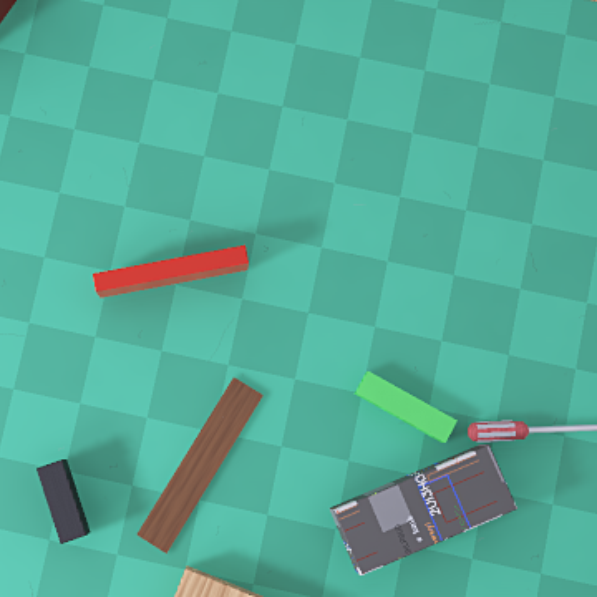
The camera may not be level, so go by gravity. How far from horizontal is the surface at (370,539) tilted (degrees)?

0°

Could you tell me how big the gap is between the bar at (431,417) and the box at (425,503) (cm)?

1.1 cm

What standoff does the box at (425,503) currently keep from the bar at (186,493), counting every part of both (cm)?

7.9 cm

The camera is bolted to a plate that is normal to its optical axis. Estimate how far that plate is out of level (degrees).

9°

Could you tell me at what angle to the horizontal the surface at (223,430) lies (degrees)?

0°

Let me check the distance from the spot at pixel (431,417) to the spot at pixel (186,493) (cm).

17.7 cm

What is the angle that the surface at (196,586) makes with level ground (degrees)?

1°

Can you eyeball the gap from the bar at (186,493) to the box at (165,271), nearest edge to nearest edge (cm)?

7.3 cm

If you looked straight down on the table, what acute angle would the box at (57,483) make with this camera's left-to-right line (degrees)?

70°

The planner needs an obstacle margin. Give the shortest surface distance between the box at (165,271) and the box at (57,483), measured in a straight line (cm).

11.5 cm

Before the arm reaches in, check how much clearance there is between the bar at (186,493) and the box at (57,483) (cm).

3.2 cm

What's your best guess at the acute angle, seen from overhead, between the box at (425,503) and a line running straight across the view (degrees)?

23°

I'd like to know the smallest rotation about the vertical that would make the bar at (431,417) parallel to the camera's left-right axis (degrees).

29°

